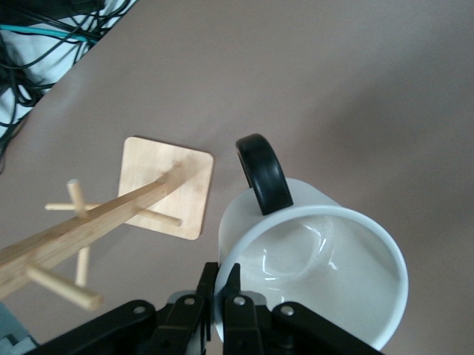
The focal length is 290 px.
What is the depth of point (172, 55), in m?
0.475
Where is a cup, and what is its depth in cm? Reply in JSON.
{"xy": [305, 249], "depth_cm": 20.7}
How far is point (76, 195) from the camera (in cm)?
28.4
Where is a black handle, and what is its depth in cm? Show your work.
Pixel: (261, 164)
Endpoints: (250, 135), (277, 210)
Apparent size = sqrt((277 - 250)**2 + (210 - 135)**2) = 80 px
Real size ~ 3.7 cm
Distance from the camera = focal length * real size / apparent size = 290 * 3.7 / 80 = 13.4 cm
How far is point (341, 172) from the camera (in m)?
0.473
